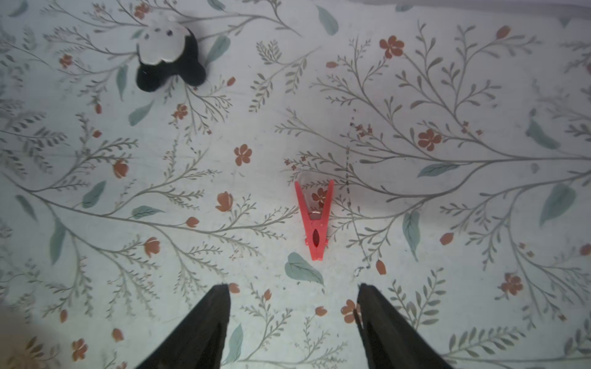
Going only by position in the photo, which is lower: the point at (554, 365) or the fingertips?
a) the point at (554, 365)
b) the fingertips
a
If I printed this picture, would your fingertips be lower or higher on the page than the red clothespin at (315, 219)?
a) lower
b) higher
a
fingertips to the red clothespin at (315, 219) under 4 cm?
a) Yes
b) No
b
